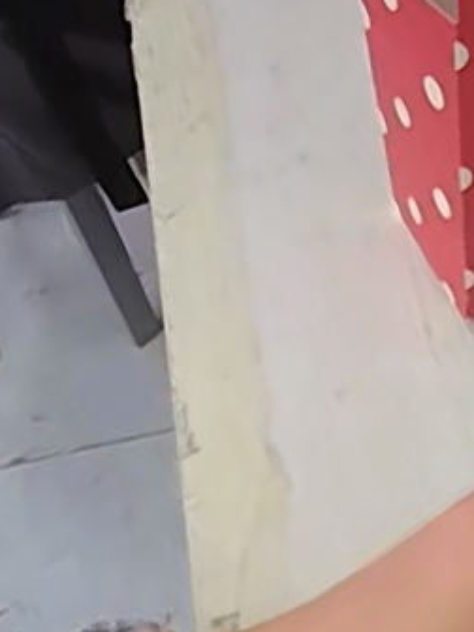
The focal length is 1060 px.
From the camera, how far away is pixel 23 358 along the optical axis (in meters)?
1.267

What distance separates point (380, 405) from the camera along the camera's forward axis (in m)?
0.352

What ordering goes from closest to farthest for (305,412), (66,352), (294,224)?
(305,412), (294,224), (66,352)

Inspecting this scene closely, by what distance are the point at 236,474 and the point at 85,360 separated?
3.053 feet

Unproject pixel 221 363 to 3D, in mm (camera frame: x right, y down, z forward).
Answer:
(-5, 16, 371)

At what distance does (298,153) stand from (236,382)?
0.328 feet

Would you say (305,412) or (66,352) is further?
(66,352)

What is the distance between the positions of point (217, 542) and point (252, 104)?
0.179 meters

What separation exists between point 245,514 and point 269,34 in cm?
21.0

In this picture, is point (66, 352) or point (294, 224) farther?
point (66, 352)

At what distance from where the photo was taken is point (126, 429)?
1.200 meters

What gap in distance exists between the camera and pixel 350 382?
35.8 cm

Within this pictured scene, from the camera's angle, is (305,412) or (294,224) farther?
(294,224)

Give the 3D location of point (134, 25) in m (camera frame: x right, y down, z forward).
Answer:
(-0.046, -0.130, 0.470)

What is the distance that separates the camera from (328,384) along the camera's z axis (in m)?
0.359

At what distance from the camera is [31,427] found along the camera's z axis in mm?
1226

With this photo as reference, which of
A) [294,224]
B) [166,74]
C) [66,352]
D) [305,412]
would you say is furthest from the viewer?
[66,352]

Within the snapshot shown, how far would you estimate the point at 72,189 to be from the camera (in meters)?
0.930

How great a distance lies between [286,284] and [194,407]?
0.186 feet

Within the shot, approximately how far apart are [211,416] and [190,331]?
0.113ft

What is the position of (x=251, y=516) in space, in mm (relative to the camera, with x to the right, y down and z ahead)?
(5, 61, 340)

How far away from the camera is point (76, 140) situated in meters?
0.883

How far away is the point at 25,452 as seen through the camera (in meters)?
1.209
